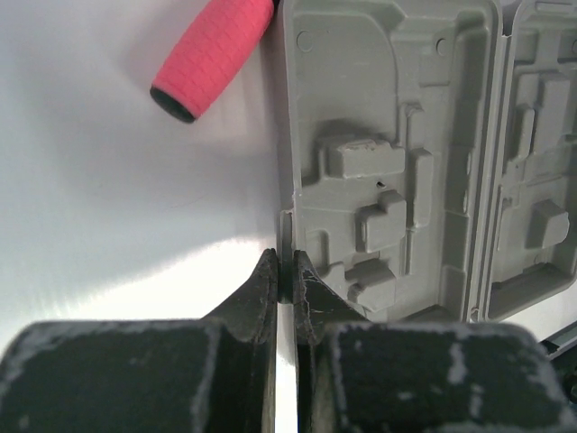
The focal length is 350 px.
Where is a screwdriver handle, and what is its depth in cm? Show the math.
Position in the image: (212, 54)
Opposite edges: (186, 31), (239, 70)
Size in the image = √((239 - 186)² + (70 - 31)²) = 66 px
Real size ≈ 2.2 cm
Depth = focal length · real size / size in the image = 350 · 2.2 / 66 = 11.7 cm
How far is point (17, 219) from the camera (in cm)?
12.5
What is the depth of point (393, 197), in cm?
19.0
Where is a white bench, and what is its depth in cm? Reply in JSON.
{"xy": [108, 225], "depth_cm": 13.9}
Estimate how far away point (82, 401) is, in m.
0.03
